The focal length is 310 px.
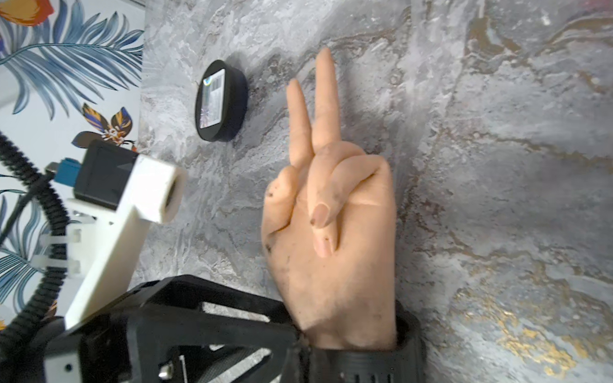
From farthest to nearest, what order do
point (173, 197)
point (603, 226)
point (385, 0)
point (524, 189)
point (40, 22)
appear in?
point (40, 22)
point (385, 0)
point (173, 197)
point (524, 189)
point (603, 226)

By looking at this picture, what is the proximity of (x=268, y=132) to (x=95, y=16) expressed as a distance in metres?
0.59

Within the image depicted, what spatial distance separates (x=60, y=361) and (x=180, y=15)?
50.0cm

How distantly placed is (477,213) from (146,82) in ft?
2.05

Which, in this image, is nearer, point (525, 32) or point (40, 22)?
point (525, 32)

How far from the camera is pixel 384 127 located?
0.652 ft

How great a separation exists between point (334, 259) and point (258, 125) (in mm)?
185

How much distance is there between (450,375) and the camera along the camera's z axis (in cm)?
15.6

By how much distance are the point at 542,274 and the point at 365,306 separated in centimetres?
7.8

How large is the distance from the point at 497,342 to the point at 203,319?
137mm

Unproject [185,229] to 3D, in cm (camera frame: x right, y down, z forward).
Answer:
(-16.0, 4.6, 40.7)

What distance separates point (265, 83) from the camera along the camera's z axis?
0.30m

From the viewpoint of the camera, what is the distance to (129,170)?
163 millimetres

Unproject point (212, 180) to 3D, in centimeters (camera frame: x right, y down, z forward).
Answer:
(-11.1, -1.2, 36.5)

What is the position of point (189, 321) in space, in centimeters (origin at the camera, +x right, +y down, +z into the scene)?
(-5.2, 5.4, 13.6)

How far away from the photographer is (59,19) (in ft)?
1.93

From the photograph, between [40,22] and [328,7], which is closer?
[328,7]

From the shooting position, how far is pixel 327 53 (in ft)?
0.70

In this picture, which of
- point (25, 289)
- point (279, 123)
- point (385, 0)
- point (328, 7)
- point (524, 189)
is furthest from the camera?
point (25, 289)

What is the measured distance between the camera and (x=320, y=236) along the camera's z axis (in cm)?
15.5

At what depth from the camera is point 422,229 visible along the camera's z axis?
0.17 meters

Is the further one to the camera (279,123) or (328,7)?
(279,123)

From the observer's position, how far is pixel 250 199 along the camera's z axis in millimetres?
303
